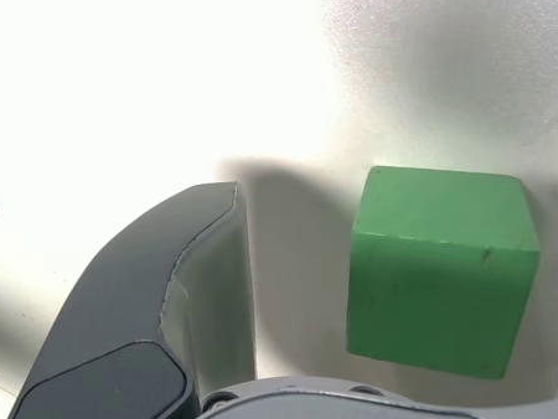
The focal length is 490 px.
Prompt: Does the camera see the spot at (119, 151) from a shorter distance than the spot at (34, 306)? (Y/N)
Response: Y

Prompt: How far away does the spot at (32, 10) sit from the point where this was shot?
Response: approximately 0.154 metres

Prompt: I need to know which of the spot at (486, 22) and the spot at (103, 403) is farther from the camera.
Response: the spot at (486, 22)

Prompt: What's the spatial distance between the spot at (135, 68) and the spot at (34, 306)?
Response: approximately 0.142 metres

Prompt: Please tell me the depth of the spot at (135, 68) as seen from the camera.
Response: approximately 0.154 metres

Prompt: Give the depth of the spot at (418, 163) relative to the camera.
Response: approximately 0.145 metres

